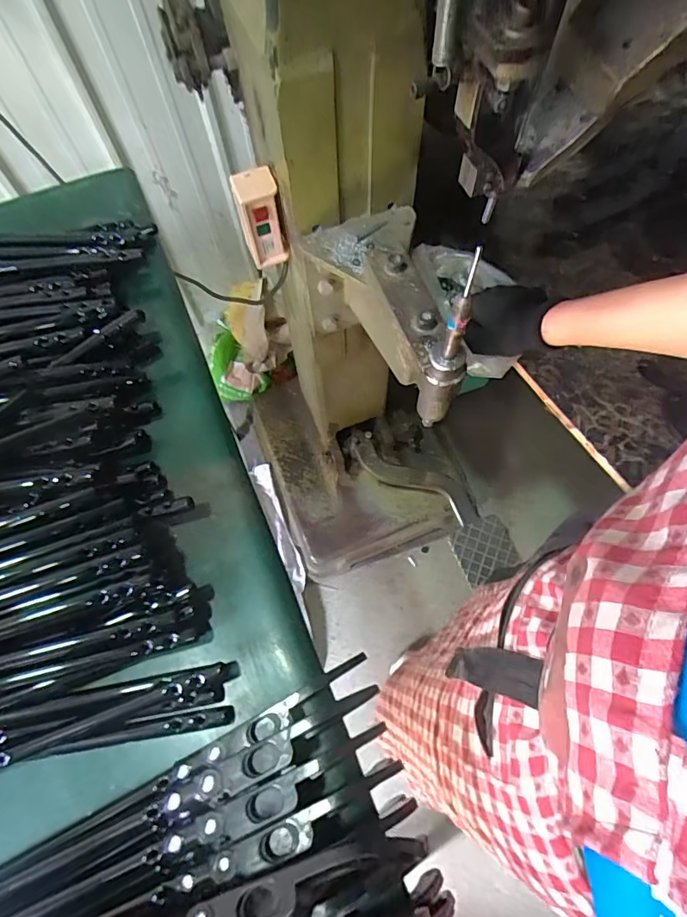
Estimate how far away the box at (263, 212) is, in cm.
61.8
